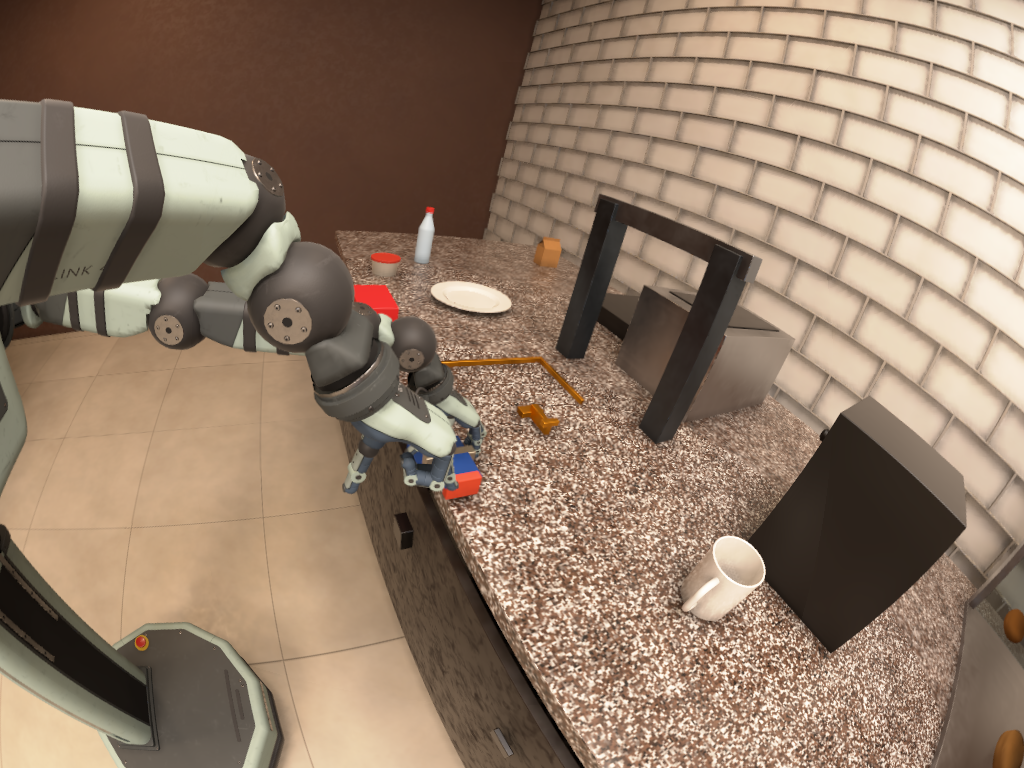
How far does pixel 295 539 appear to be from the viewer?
1315mm

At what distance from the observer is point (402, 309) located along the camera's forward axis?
1.11 m

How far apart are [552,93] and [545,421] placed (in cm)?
251.7

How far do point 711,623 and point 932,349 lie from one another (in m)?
1.13

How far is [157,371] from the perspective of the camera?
181.7cm

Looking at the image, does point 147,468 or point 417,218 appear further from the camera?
point 417,218

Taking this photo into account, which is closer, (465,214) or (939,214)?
(939,214)

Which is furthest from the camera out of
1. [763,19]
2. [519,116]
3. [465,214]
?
[465,214]

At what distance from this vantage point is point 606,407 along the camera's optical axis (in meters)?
0.91

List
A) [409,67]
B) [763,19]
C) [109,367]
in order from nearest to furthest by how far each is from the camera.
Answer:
[763,19] < [109,367] < [409,67]

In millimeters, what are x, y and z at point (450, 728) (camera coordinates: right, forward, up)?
(-153, 756, -855)

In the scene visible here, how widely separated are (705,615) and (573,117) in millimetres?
2554

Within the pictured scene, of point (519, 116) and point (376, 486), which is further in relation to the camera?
point (519, 116)

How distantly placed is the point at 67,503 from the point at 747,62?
3422 mm

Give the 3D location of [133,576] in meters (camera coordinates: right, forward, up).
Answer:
(-1.354, 0.898, -0.689)

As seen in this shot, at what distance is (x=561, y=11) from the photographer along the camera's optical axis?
79.60 inches

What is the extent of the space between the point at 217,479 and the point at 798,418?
225.5cm

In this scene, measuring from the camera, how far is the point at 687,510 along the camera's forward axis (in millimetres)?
663

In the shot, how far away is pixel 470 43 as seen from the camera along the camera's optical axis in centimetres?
219.5

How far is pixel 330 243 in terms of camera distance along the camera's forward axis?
2.64m

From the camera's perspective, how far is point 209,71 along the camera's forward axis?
152.2 cm

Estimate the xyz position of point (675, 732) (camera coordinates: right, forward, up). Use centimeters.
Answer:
(18.7, 32.1, -39.8)

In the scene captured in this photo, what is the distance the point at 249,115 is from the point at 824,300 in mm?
3194
